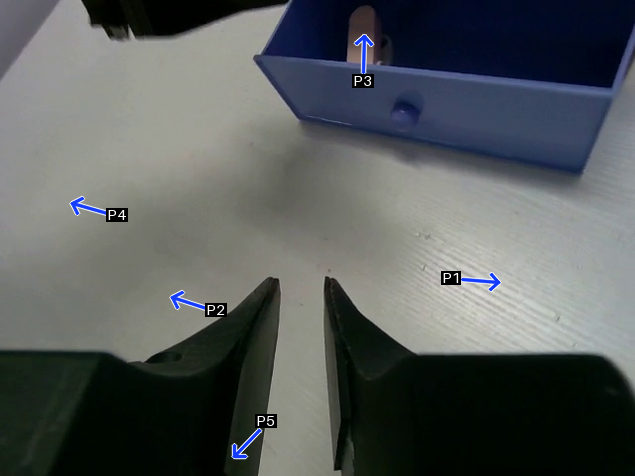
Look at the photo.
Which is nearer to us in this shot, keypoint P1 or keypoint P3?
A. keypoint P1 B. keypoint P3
A
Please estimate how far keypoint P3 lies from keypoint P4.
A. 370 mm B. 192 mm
A
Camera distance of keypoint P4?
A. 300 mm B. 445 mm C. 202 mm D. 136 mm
B
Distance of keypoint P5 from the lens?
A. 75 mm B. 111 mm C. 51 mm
A
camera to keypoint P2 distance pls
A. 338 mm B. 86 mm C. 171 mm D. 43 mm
A
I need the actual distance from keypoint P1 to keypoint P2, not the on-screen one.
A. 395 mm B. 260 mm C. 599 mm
B
